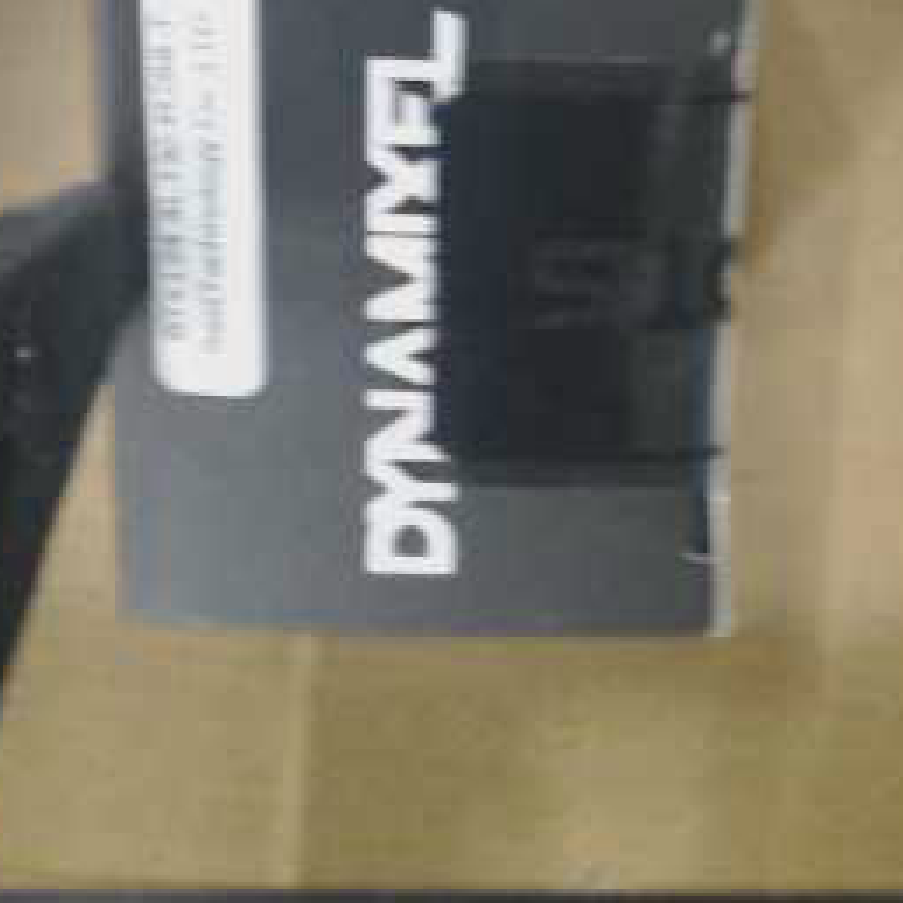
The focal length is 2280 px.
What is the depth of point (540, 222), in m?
0.172
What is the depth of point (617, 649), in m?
0.245
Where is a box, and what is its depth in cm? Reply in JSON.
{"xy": [432, 40], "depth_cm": 16.7}
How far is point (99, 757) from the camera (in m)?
0.251
